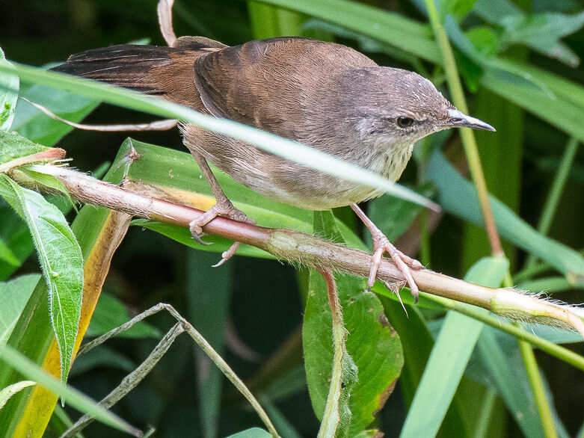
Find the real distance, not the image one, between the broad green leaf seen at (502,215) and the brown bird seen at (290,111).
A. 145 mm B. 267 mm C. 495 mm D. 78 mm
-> D
